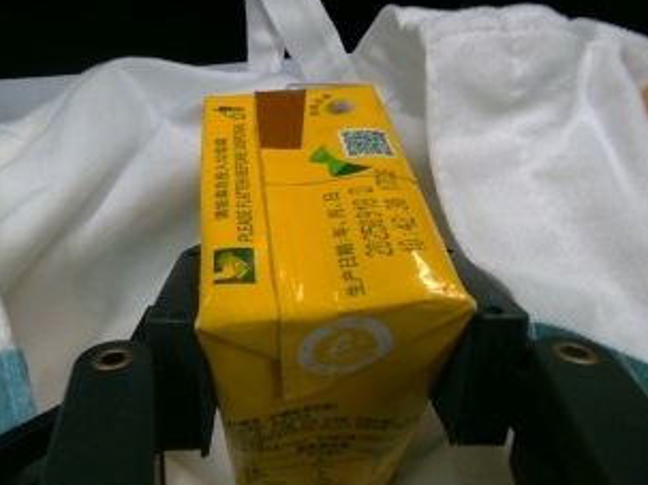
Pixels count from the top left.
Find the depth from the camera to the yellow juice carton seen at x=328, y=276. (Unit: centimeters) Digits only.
6.7
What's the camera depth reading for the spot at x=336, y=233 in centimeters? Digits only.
7.2
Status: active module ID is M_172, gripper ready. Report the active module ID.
The active module ID is M_172.
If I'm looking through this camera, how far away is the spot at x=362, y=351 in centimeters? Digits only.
7.0
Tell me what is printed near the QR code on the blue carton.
The carton is yellow, not blue, and a green shape is printed near its QR code.
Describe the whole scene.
A yellow drink carton with Chinese and English text, a QR code and a date stamp sits between two black gripper fingers. Behind it is draped white fabric with some blue-green areas near the lower edges, and the top of the background is dark.
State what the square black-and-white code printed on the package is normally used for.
A QR code is normally scanned with a phone or reader to open a link or get information.
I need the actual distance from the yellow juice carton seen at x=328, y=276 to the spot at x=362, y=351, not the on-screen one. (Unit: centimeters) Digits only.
1.3
